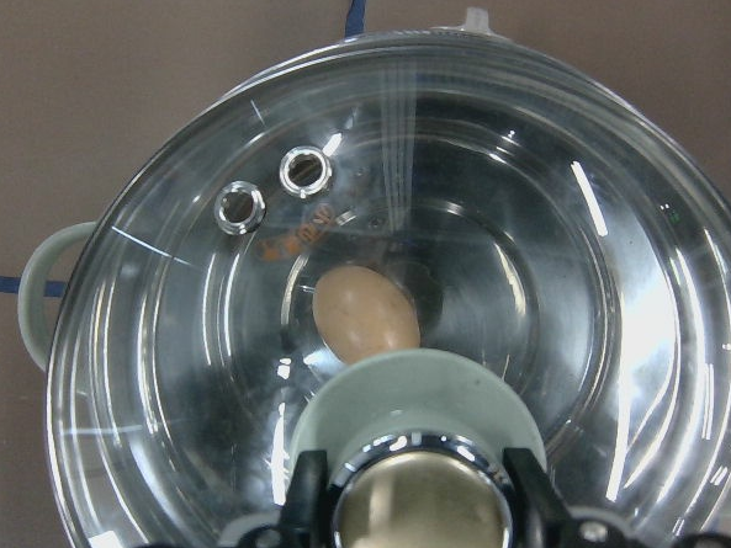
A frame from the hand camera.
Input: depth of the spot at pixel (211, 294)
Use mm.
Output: 246 mm
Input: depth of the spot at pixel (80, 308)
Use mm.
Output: 199 mm
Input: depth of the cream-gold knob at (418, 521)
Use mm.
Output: 126 mm
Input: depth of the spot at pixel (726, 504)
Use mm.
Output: 197 mm
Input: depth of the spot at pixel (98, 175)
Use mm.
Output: 341 mm
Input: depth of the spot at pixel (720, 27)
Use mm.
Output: 309 mm
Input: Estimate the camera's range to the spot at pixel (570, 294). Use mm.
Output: 277 mm
